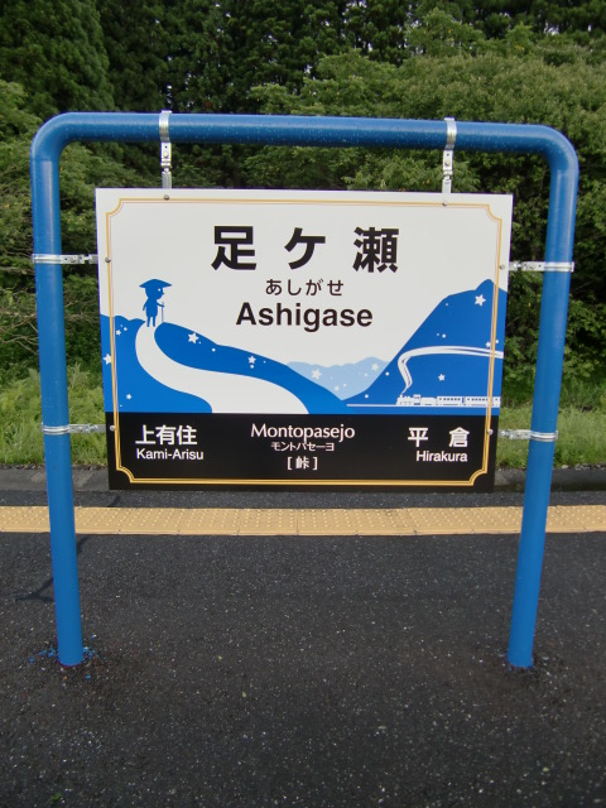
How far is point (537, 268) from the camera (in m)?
1.93
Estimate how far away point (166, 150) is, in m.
1.85
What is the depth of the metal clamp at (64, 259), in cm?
192.8
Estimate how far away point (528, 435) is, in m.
2.03
